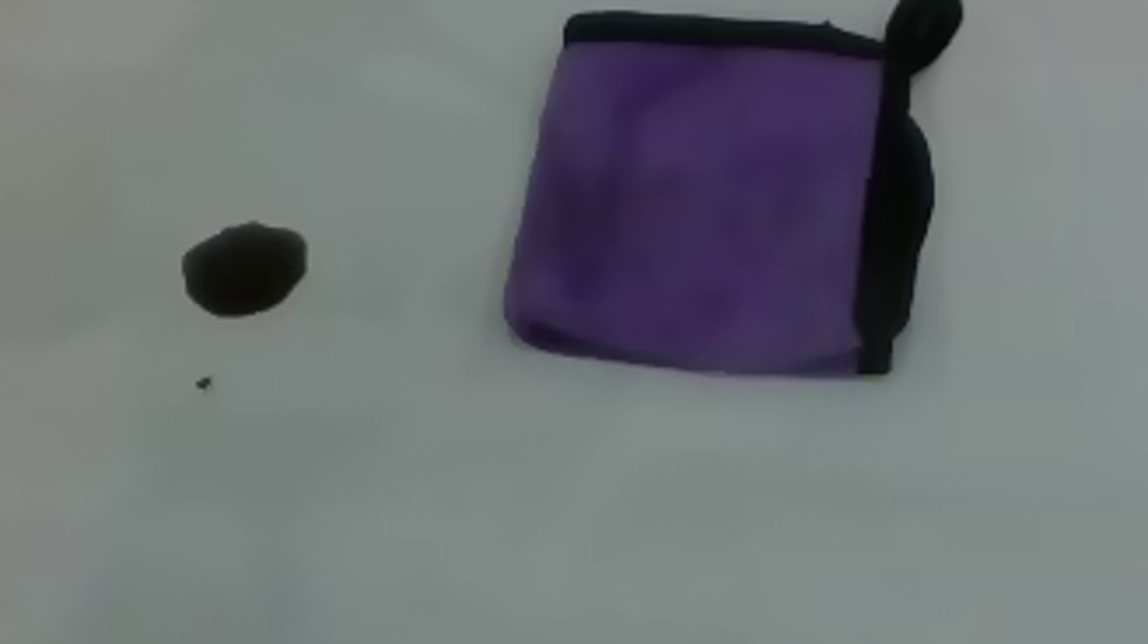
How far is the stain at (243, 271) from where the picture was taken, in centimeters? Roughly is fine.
61 centimeters
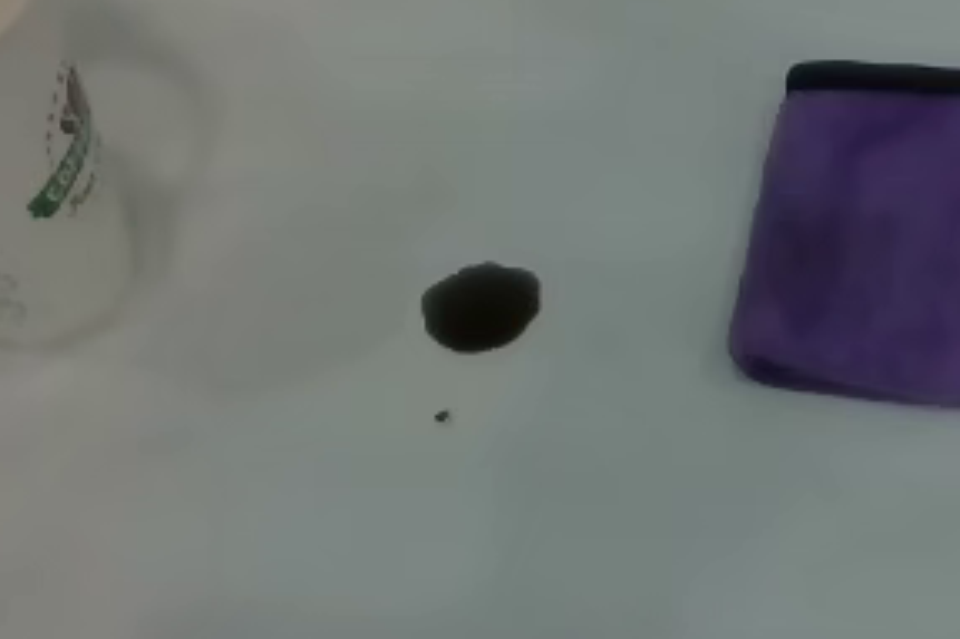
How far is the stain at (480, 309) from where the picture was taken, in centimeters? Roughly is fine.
61 centimeters
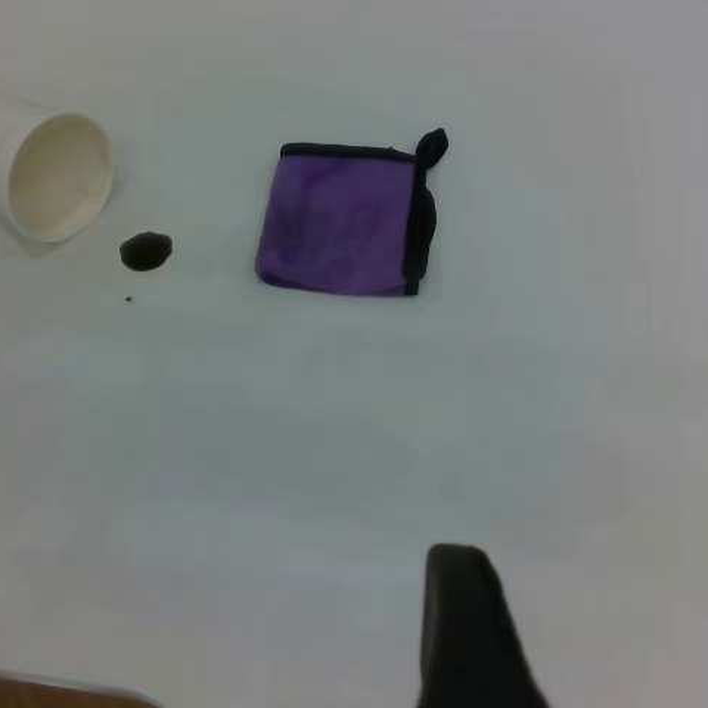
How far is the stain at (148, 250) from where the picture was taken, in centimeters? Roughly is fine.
61 centimeters
